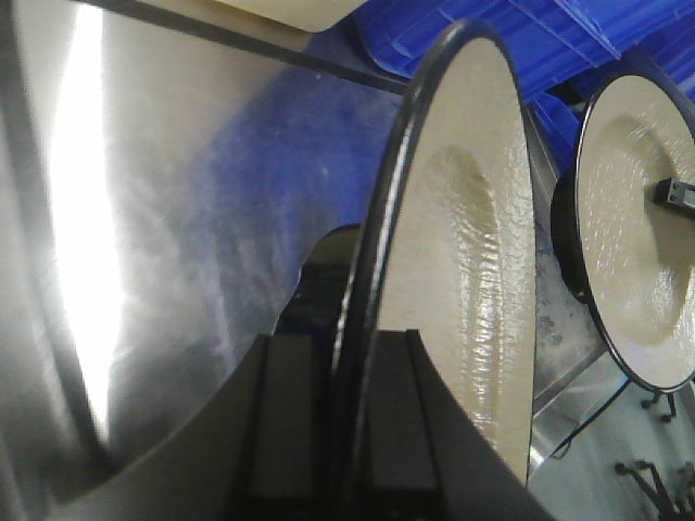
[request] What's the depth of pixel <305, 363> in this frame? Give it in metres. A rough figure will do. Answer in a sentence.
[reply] From where the picture was taken, pixel <305, 363> is about 0.10 metres away.
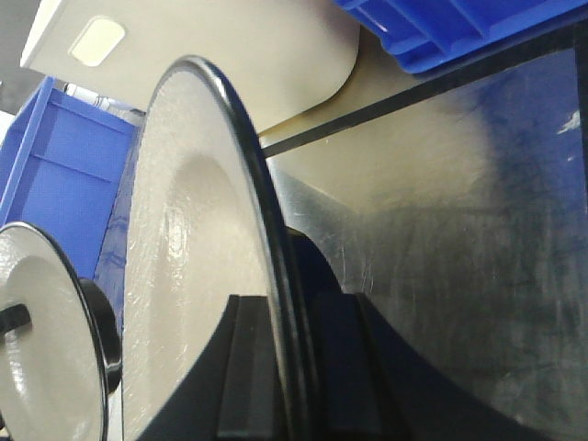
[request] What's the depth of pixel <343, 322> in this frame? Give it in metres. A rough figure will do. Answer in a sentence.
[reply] From where the picture was taken, pixel <343, 322> is about 0.10 metres away.
